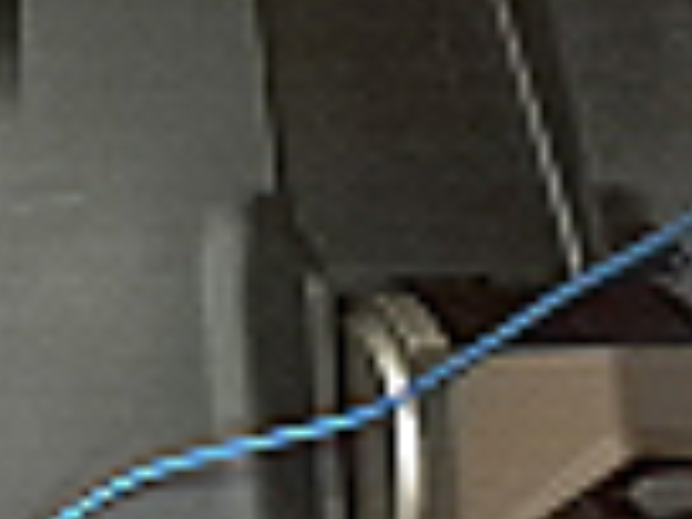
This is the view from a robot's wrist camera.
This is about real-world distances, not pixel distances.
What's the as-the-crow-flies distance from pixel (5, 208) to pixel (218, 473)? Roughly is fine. 0.15 m
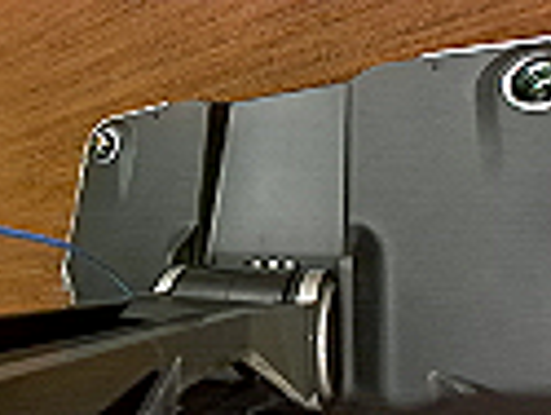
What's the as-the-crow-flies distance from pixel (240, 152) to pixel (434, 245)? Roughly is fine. 0.27 m
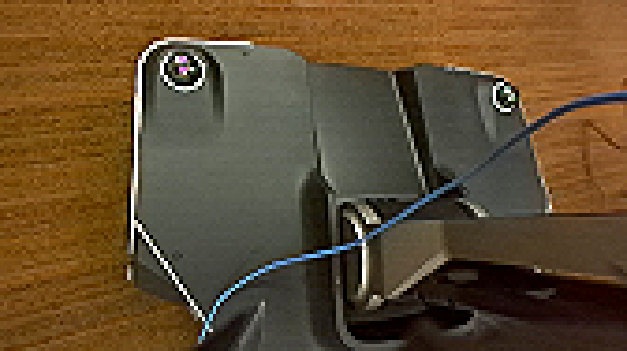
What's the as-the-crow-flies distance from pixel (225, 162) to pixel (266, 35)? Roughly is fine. 0.47 m
